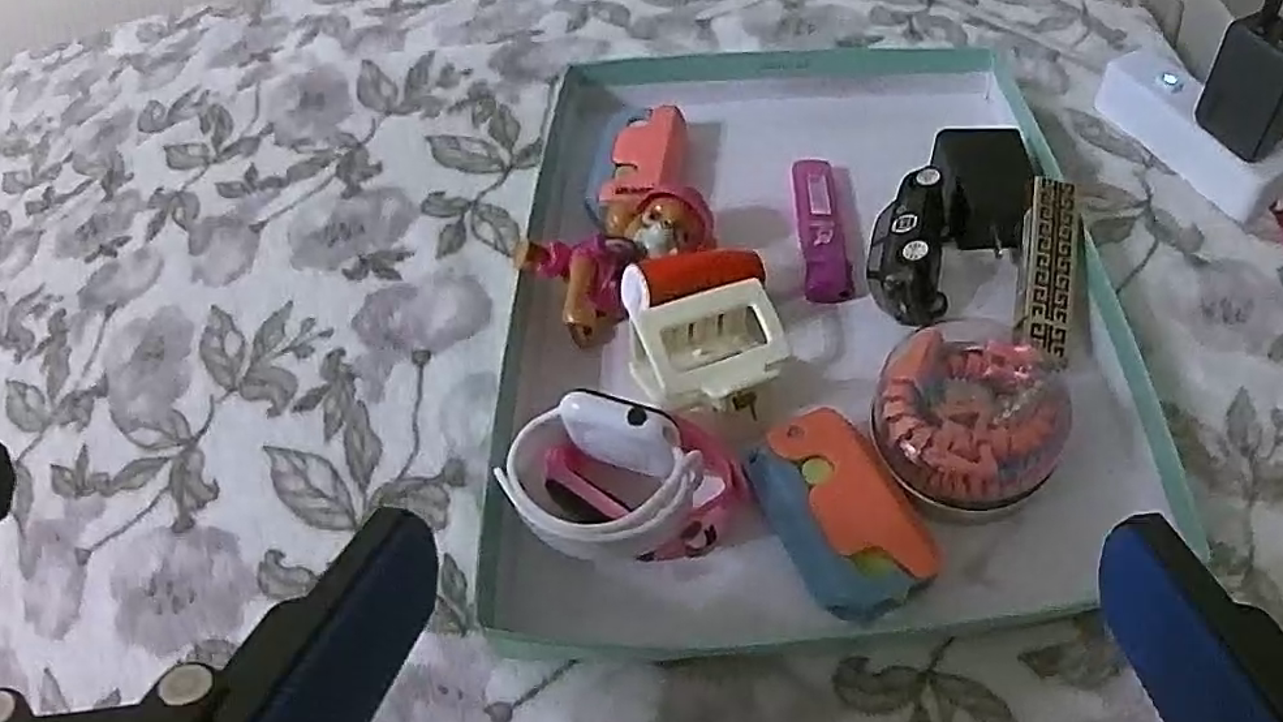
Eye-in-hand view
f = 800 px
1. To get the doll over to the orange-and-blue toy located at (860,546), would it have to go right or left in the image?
right
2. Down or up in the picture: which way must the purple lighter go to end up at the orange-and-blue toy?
down
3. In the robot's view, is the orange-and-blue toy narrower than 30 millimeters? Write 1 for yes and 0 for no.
0
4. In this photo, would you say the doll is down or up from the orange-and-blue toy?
up
